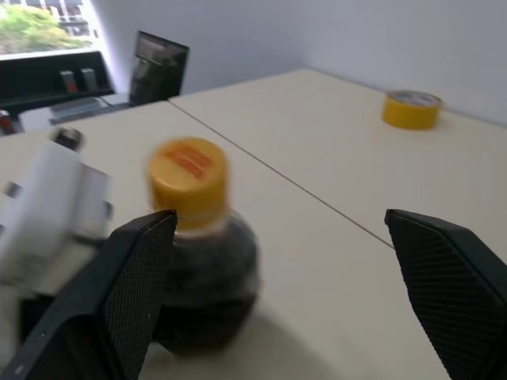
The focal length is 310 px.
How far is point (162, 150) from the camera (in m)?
0.125
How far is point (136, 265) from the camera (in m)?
0.071
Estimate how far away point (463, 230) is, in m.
0.076
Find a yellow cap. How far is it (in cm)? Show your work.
Pixel: (188, 168)
Edges: (150, 183), (227, 183)
Size in the image = 227 − 150 = 77 px
Physical size ≈ 2.8 cm
Distance = focal length × physical size / size in the image = 310 × 2.8 / 77 = 11.3 cm
